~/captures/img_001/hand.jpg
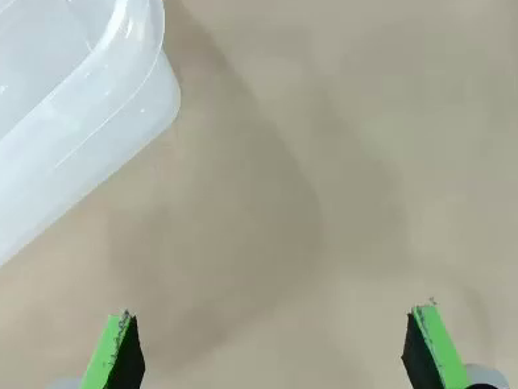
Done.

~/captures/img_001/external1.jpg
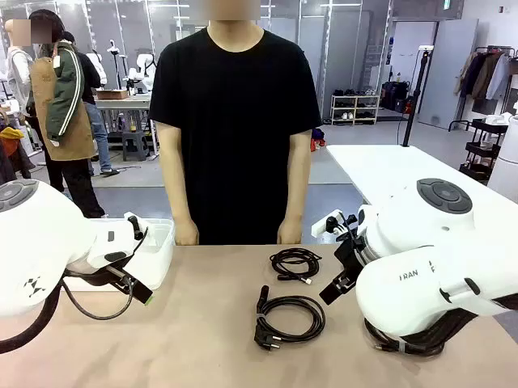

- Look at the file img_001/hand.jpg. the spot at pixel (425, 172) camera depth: 0.237 m
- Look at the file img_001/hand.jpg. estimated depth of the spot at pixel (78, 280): 0.258 m
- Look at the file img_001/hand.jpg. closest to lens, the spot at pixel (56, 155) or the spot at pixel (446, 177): the spot at pixel (56, 155)
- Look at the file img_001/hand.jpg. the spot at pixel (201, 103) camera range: 0.259 m
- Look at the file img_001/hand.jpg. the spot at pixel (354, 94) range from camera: 0.247 m
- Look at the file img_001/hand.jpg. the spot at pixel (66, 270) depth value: 0.260 m
